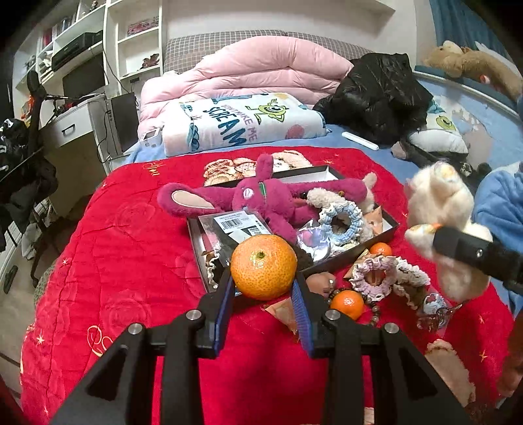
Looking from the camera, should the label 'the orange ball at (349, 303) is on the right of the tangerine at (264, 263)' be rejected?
no
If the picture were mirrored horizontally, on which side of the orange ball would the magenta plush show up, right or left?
right
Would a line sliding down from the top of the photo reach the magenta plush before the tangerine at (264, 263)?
yes
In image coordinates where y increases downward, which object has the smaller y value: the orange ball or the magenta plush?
the magenta plush
